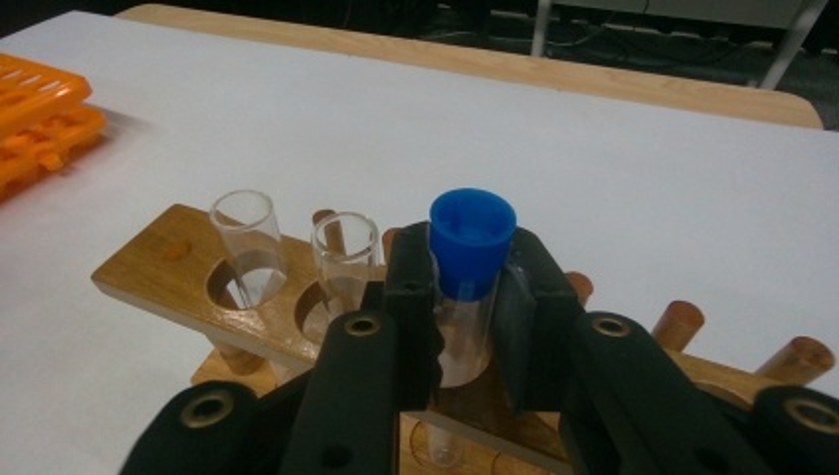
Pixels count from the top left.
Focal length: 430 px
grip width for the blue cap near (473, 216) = 0.013 m
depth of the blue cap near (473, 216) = 0.072 m
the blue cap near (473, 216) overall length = 0.019 m
